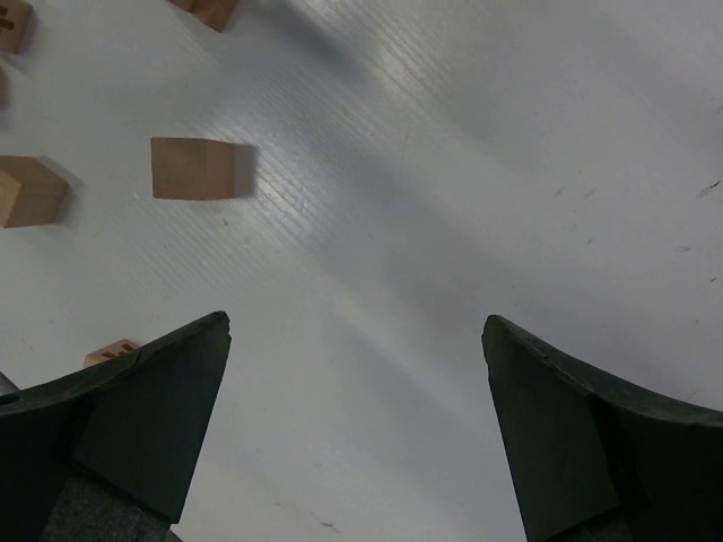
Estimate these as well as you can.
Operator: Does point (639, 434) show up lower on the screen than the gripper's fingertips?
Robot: yes
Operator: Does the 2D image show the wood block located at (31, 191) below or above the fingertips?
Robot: above
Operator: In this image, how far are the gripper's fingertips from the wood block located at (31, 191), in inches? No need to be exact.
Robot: 8 in
